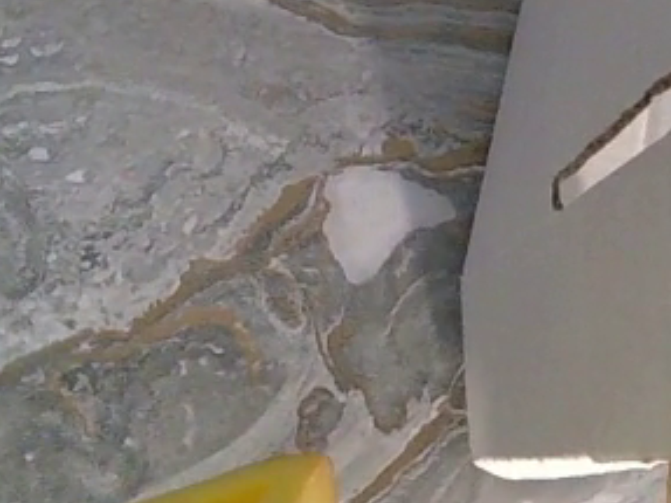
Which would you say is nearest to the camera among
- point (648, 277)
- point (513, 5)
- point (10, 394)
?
point (648, 277)

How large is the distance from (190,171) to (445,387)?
0.176ft

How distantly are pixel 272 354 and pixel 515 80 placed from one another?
0.060 metres

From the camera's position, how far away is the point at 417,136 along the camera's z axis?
0.158m

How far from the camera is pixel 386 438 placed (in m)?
0.146

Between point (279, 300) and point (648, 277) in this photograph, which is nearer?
point (648, 277)

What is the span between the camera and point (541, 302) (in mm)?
117

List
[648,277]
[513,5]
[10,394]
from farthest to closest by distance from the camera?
[513,5], [10,394], [648,277]

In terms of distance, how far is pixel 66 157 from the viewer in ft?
0.501

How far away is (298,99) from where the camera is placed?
0.158 meters

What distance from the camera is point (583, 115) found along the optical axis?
11.6cm

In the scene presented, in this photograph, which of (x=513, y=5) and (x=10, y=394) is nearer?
(x=10, y=394)

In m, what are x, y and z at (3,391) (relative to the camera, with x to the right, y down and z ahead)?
(-0.047, 0.020, 0.144)

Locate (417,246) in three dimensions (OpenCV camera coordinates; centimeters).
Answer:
(1.4, -0.1, 15.3)

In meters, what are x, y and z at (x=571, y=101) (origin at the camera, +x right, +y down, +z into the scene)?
(0.032, -0.020, 0.121)

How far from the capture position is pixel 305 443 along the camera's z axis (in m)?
0.145

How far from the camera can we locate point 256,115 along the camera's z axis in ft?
0.514

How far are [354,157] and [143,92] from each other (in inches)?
1.42

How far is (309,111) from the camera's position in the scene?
0.517 feet

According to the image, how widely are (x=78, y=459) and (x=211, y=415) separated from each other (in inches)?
0.76

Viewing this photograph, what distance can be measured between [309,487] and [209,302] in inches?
2.61

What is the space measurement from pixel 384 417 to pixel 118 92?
68mm
